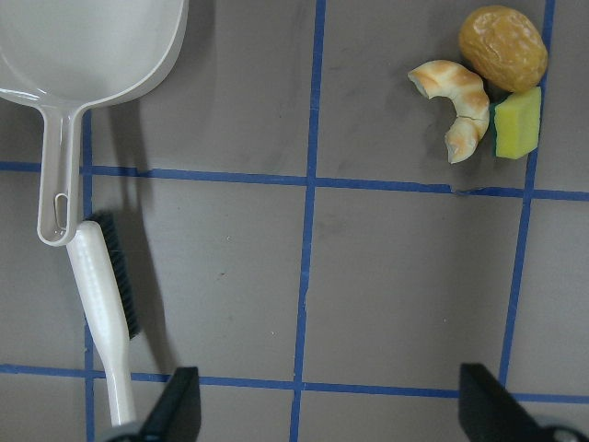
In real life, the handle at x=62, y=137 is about 12.8 centimeters long.
